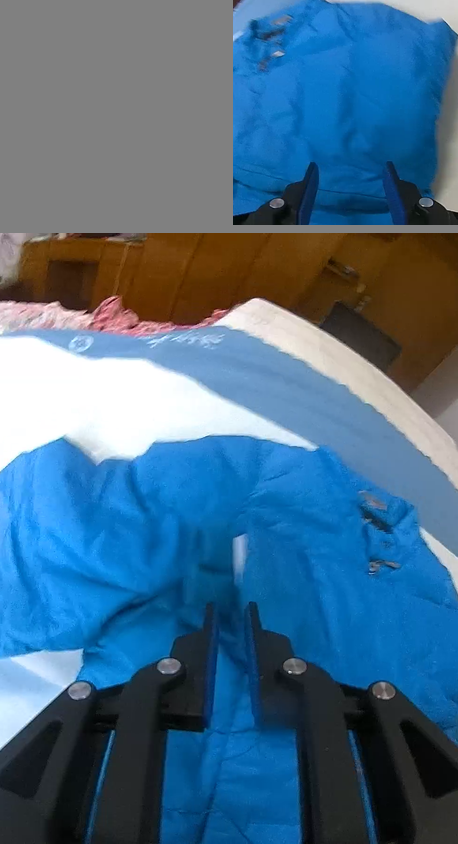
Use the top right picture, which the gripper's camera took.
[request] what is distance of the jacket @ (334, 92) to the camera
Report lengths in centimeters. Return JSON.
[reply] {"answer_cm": 18.1}
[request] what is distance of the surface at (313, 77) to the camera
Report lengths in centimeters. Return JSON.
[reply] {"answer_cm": 19.8}
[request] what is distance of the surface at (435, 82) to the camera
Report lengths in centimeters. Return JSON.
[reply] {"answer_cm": 13.3}
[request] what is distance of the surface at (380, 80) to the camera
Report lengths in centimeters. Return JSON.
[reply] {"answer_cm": 16.0}
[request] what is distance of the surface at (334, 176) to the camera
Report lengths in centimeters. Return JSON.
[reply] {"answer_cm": 15.6}
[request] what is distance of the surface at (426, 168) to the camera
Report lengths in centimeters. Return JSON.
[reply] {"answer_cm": 12.9}
